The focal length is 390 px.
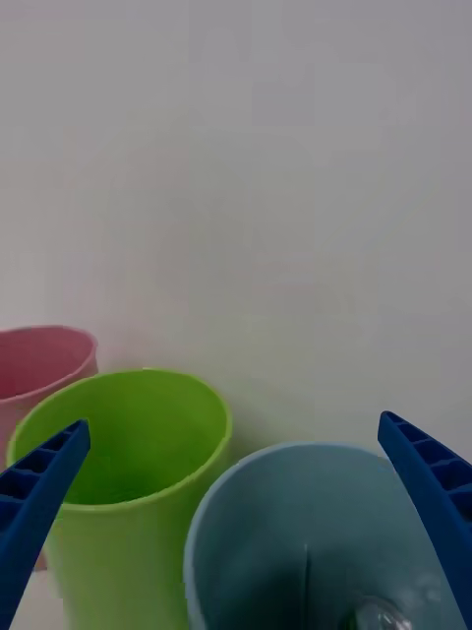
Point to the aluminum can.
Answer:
(379,617)

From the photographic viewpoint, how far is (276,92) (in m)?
0.310

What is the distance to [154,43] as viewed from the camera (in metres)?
0.348

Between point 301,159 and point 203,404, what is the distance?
227 millimetres

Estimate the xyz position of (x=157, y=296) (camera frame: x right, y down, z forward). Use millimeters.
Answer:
(-84, -24, 441)

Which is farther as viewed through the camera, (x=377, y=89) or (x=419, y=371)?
(x=419, y=371)

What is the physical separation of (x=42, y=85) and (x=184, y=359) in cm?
35.0

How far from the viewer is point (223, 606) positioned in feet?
0.824

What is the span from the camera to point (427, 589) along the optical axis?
243mm

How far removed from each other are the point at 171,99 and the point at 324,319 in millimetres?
248

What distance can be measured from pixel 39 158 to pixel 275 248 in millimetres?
331

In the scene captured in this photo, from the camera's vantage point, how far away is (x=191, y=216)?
384 mm

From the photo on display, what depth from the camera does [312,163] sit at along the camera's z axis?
0.315m

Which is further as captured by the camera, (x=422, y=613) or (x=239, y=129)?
(x=239, y=129)

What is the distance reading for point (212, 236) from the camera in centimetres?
38.0

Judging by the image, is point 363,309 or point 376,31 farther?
point 363,309

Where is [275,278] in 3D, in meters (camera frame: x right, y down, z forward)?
(0.041, -0.037, 0.363)

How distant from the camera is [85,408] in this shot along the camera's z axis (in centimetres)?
35.7
